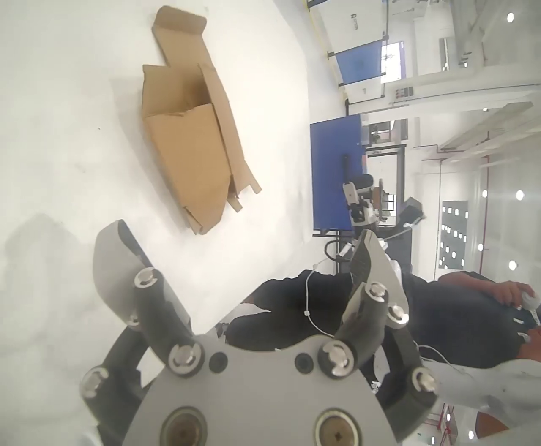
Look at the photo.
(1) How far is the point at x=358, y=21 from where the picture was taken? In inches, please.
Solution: The point at x=358, y=21 sits about 125.3 inches away.
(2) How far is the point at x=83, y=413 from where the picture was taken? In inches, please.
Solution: The point at x=83, y=413 sits about 5.3 inches away.
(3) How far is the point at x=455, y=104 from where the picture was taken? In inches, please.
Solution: The point at x=455, y=104 sits about 175.3 inches away.
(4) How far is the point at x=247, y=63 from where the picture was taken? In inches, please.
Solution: The point at x=247, y=63 sits about 13.2 inches away.
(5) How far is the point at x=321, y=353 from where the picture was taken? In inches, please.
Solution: The point at x=321, y=353 sits about 2.3 inches away.
